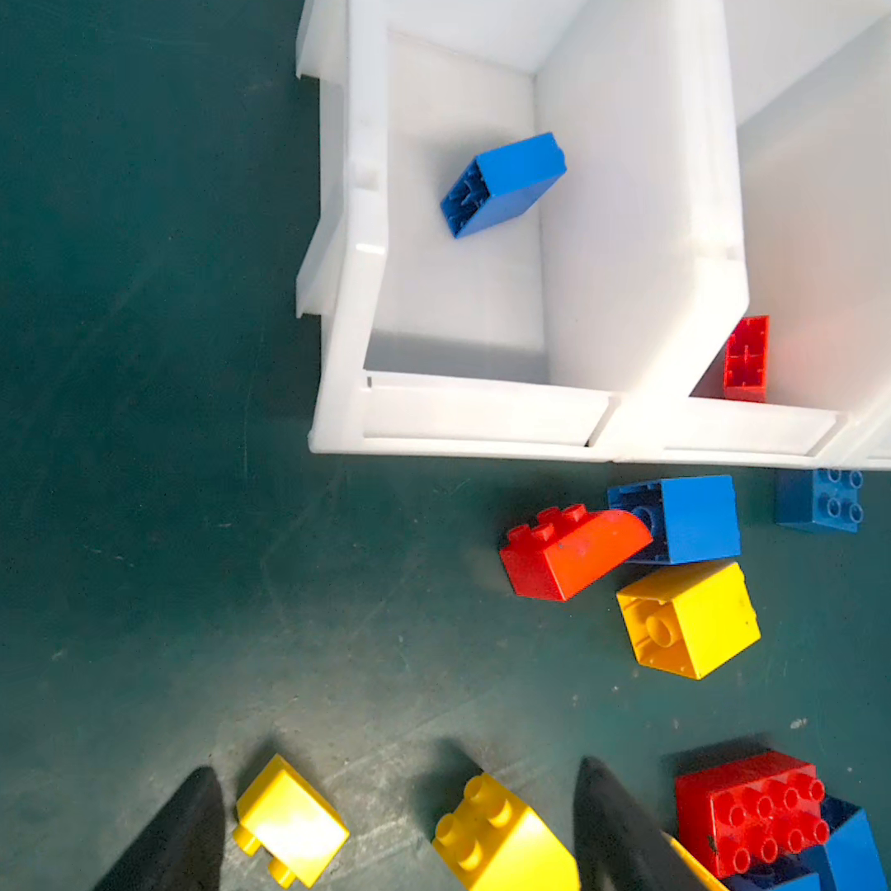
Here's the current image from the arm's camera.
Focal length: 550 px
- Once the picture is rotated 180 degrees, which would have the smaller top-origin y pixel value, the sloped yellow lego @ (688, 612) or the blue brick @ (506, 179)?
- the sloped yellow lego
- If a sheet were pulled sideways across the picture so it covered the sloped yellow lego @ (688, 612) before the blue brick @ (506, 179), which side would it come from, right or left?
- right
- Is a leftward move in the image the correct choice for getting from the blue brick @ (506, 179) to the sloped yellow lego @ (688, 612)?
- no
